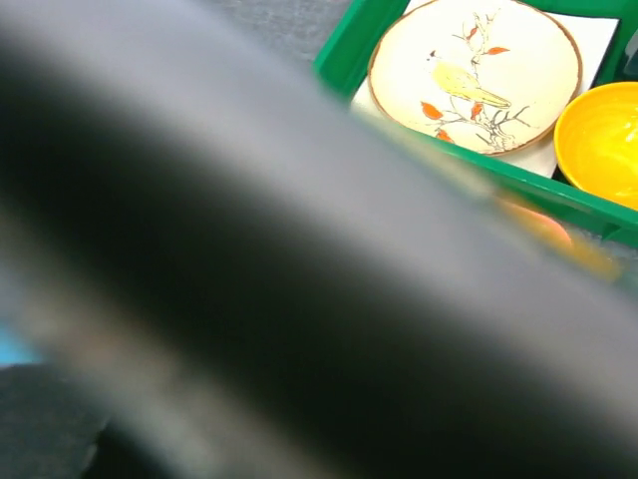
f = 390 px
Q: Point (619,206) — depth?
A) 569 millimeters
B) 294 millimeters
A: B)
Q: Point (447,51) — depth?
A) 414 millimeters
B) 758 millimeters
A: A)
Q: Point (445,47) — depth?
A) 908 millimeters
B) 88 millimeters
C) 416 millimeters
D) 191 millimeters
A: C)
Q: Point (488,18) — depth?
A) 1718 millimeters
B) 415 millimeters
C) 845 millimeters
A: B)
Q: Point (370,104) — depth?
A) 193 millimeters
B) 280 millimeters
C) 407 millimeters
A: C)
